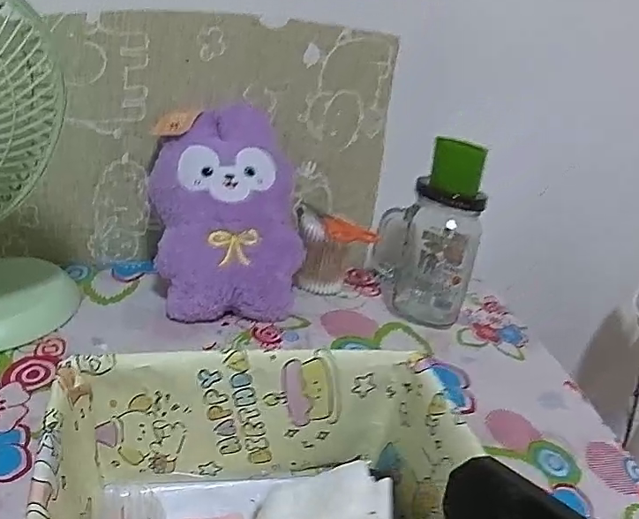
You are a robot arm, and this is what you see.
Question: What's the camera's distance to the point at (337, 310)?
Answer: Around 55.6 cm.

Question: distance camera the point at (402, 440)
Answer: Around 29.2 cm.

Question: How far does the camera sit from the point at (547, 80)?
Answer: Around 65.0 cm.

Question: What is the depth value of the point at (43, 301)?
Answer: Around 45.5 cm.

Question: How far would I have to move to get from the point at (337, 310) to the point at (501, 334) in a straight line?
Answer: Around 18.7 cm.

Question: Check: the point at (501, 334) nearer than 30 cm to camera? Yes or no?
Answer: No.

